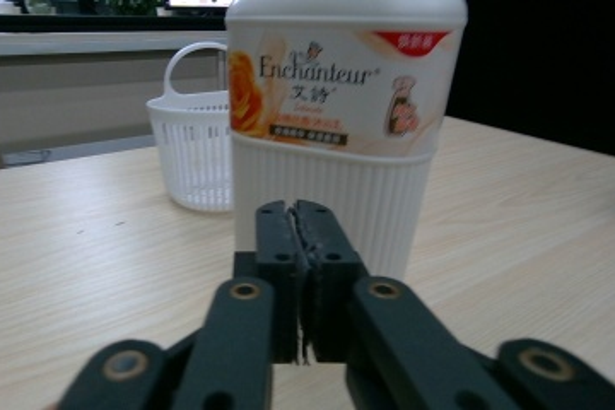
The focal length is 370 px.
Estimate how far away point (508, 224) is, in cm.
34.8
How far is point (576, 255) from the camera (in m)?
0.304
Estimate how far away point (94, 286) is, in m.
0.255
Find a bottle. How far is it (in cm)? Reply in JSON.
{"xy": [342, 64], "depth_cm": 14.3}
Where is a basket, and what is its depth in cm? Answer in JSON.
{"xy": [190, 115], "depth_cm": 30.0}
